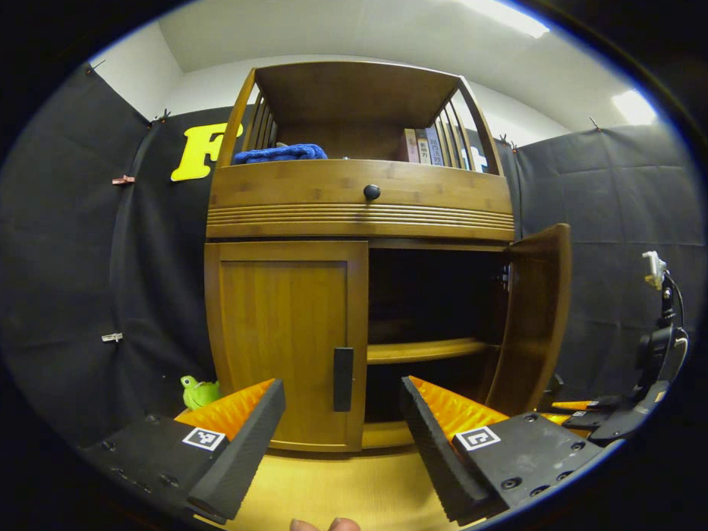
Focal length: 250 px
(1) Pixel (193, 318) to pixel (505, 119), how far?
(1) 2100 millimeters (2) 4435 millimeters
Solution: 1
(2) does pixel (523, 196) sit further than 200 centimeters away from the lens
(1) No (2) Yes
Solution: 1
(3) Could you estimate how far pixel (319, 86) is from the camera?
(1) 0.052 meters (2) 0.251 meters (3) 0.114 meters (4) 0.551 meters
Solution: 4
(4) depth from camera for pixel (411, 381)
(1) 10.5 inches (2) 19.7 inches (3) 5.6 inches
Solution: 3
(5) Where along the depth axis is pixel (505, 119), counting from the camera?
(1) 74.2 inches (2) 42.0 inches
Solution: 2
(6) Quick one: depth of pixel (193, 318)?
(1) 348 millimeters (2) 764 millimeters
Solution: 2
